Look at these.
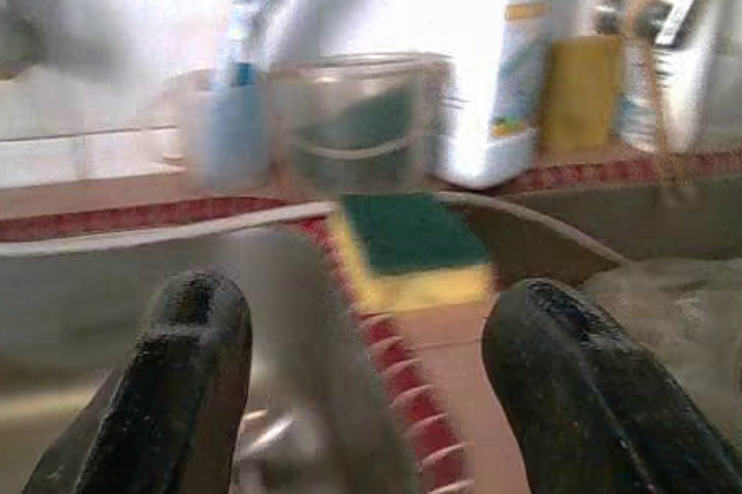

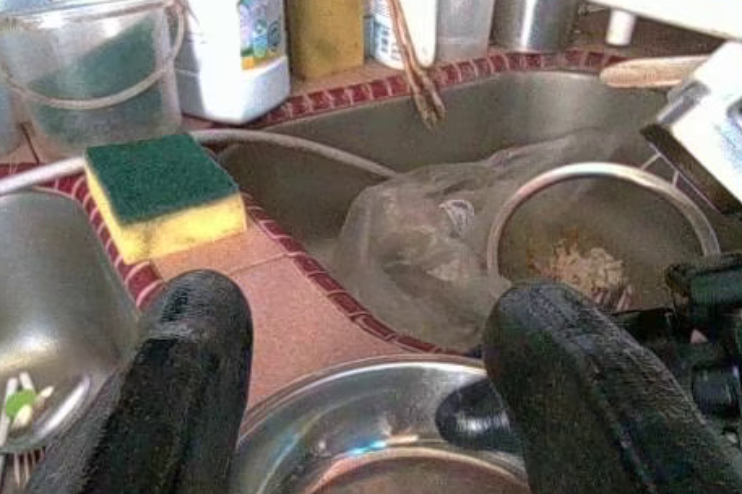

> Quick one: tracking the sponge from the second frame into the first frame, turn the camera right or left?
right
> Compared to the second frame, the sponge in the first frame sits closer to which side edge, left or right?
right
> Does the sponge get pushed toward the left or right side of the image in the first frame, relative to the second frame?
right
